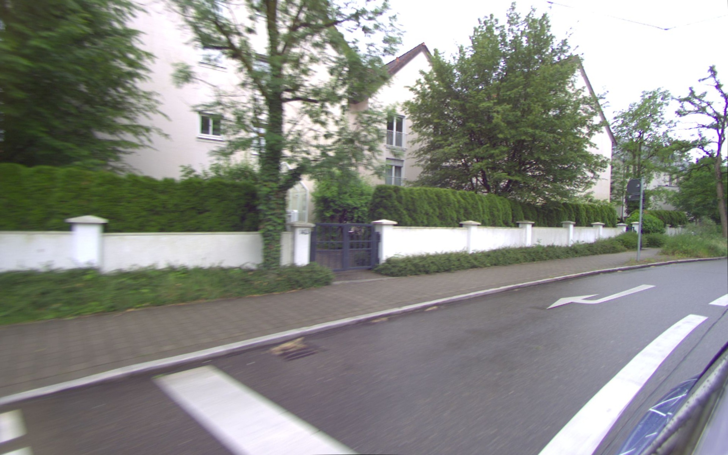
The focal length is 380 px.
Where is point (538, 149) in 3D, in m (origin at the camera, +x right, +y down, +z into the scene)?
(8.05, -3.18, 16.85)

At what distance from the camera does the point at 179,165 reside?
13574 mm

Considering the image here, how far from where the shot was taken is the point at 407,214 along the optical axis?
11253 millimetres

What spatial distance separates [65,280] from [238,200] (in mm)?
3266

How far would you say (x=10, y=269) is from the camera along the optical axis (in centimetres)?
594

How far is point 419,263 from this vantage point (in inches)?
389

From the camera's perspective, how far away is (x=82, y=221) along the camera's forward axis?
20.5 ft

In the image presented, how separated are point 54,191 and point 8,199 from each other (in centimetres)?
61

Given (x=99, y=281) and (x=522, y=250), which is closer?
(x=99, y=281)

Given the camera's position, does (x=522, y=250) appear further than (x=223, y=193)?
Yes

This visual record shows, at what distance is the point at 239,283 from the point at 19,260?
3.38 m

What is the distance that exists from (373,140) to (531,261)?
8.26m

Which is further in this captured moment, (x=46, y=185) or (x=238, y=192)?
(x=238, y=192)

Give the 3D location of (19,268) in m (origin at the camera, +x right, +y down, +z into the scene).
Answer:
(-5.37, 0.69, 5.96)

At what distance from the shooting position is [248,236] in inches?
316

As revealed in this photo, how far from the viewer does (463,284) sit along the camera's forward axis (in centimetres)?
855

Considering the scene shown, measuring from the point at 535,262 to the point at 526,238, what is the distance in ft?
7.84

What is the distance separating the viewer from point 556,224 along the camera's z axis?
17.3 metres

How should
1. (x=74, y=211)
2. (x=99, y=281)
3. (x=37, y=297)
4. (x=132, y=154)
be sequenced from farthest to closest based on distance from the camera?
(x=132, y=154) > (x=74, y=211) > (x=99, y=281) > (x=37, y=297)

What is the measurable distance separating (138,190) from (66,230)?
128 cm

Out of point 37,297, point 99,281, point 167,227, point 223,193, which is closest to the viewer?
point 37,297

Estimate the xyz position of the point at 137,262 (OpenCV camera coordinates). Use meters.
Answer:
(-4.02, 0.69, 6.81)

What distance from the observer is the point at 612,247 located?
60.0ft
